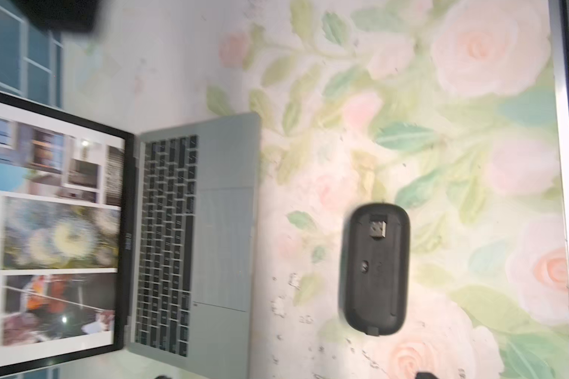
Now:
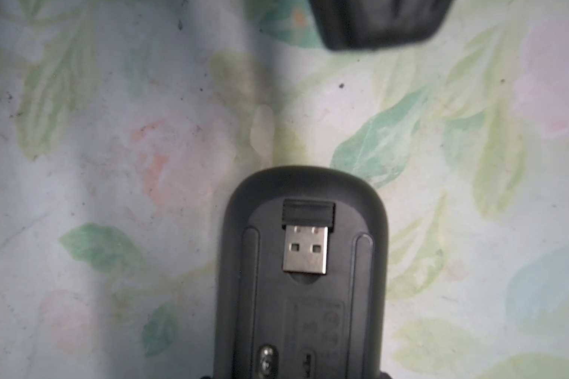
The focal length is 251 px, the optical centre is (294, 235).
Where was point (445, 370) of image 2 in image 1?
[437, 287]
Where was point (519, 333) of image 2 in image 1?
[474, 276]
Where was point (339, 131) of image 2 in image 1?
[400, 183]
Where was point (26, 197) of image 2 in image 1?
[276, 198]
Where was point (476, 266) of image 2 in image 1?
[456, 244]
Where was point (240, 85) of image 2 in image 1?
[361, 162]
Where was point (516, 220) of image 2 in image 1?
[478, 227]
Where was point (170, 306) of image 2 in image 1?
[324, 244]
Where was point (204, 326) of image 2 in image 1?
[336, 254]
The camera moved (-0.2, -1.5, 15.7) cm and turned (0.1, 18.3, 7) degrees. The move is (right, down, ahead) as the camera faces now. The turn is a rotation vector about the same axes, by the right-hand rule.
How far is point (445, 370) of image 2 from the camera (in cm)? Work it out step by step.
Match in image 1: (437, 287)
Lens distortion: small, but non-square pixels can throw off triangulation
Depth: about 9.4 cm
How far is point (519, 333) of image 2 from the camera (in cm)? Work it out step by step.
Match in image 1: (474, 276)
Lens distortion: small, but non-square pixels can throw off triangulation
Depth: about 9.2 cm
